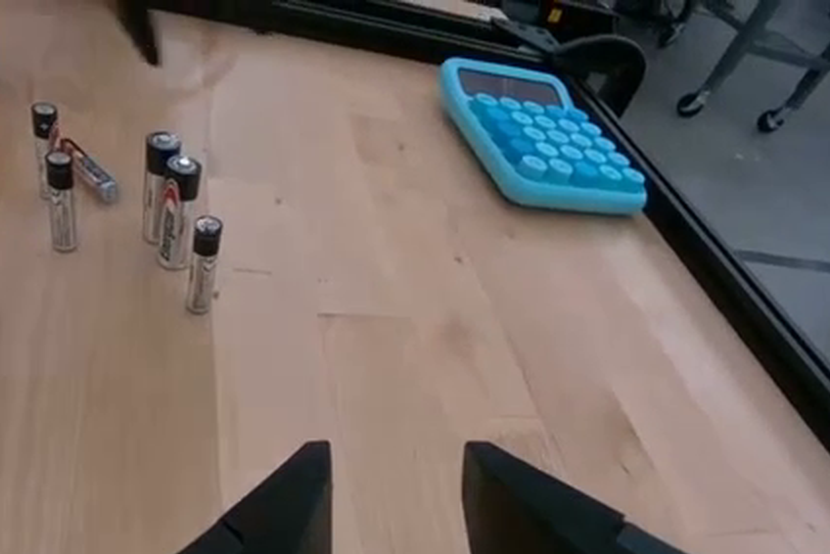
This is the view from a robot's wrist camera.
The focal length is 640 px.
How far across, left or right, is the calculator from the jaws?
[1] 0.12 m to the left [2] 0.12 m to the right
2
How far must the jaws travel forward to reach the level of the small dark cylindrical battery at <181, 194>?
[1] 0.50 m [2] 0.17 m [3] 0.29 m
2
Horizontal and vertical move so the jaws point at the small dark cylindrical battery at <181, 194>?
[1] 0.07 m to the left; 0.03 m down [2] 0.07 m to the left; 0.03 m up [3] 0.07 m to the right; 0.03 m down [4] 0.07 m to the right; 0.03 m up
2
Teleop check: in the wrist view, should I jog up or down to line up with the calculator, and how far?
[1] 0.03 m up [2] 0.03 m down
1
what's the forward distance to the calculator from the fingertips along the gripper's pointing direction
[1] 0.31 m [2] 0.20 m
1
